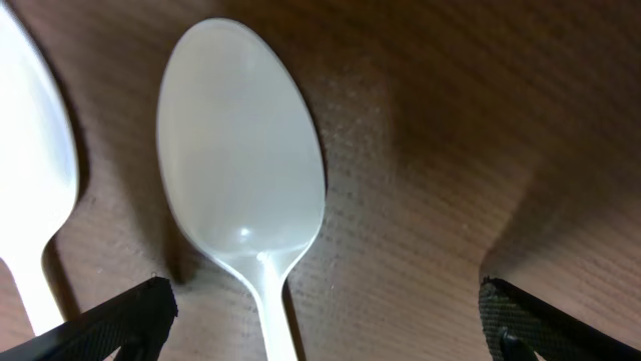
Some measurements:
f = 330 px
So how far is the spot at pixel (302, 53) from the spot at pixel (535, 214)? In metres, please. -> The Euclidean distance from the spot at pixel (302, 53) to the spot at pixel (535, 214) measures 0.073m.
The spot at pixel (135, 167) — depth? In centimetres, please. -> The distance between the lens and the spot at pixel (135, 167) is 7.7cm.
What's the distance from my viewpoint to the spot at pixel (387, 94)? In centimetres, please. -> In camera coordinates, the spot at pixel (387, 94) has a depth of 6.9cm.
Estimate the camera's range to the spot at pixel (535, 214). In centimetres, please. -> The spot at pixel (535, 214) is at a depth of 8.6cm.
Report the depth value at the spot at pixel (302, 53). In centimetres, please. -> In this image, the depth of the spot at pixel (302, 53) is roughly 6.5cm.
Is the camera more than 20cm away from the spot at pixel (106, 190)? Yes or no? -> No
